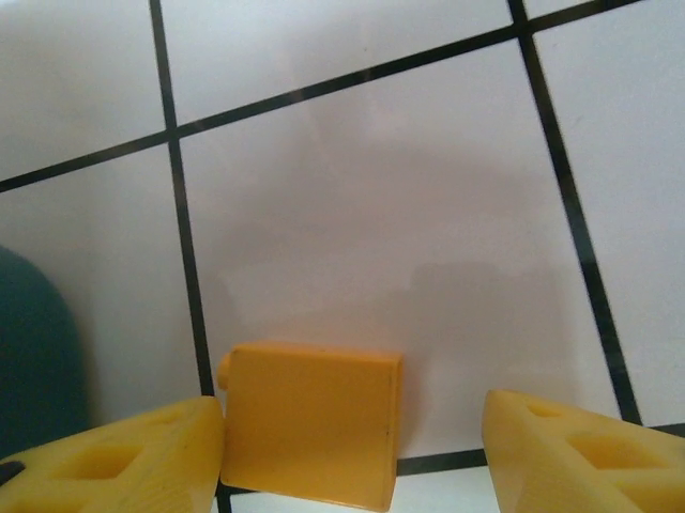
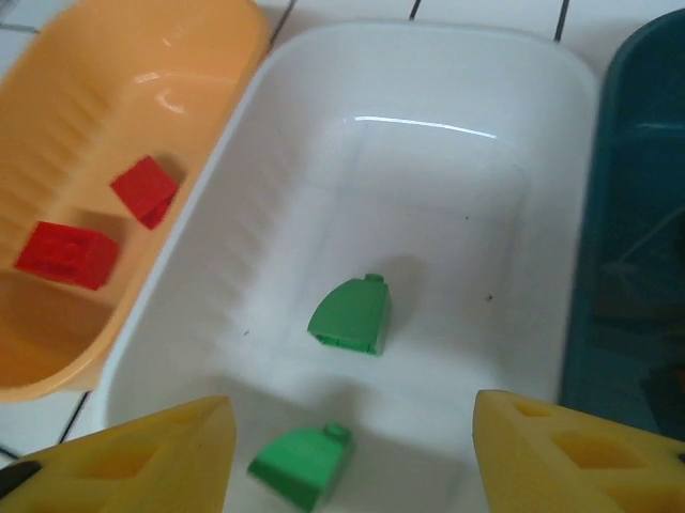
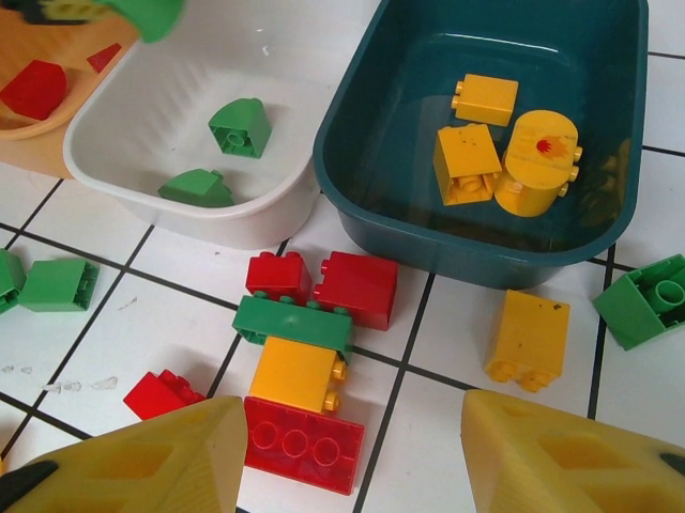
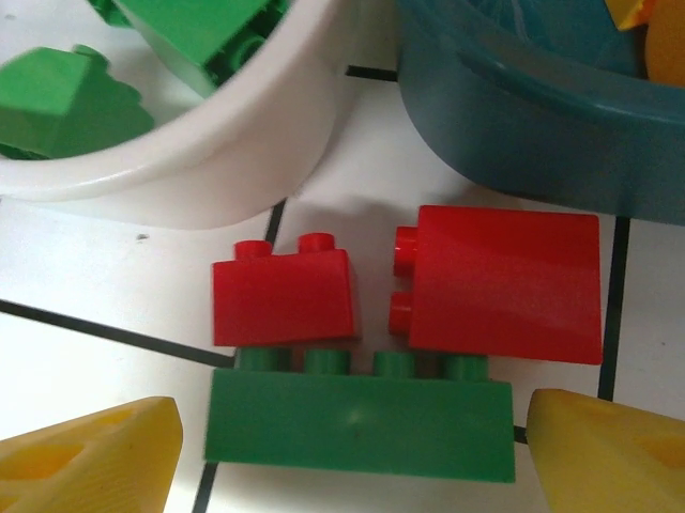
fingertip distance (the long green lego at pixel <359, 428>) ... 0.7 cm
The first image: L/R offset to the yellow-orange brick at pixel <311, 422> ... 0.9 cm to the left
